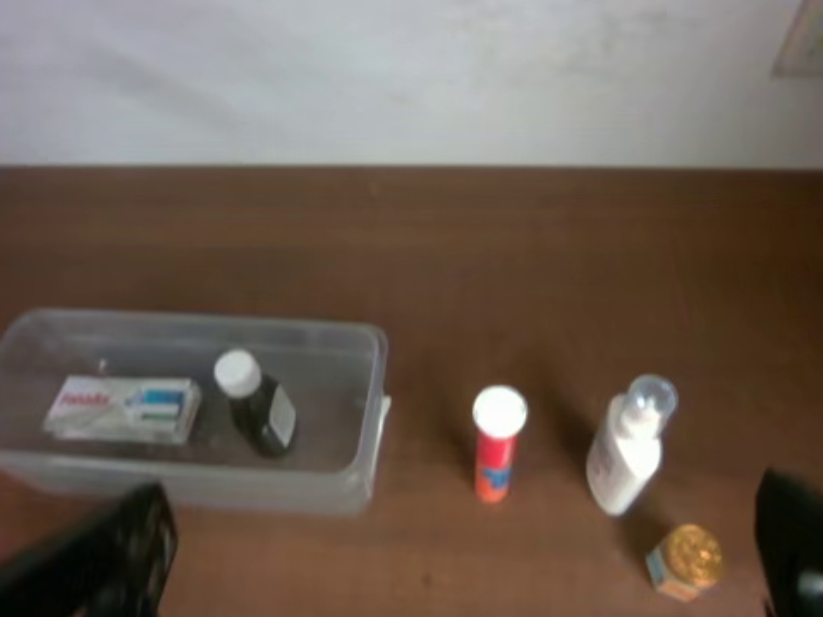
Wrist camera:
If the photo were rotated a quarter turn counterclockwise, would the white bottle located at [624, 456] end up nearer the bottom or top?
Top
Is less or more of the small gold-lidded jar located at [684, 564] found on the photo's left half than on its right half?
Less
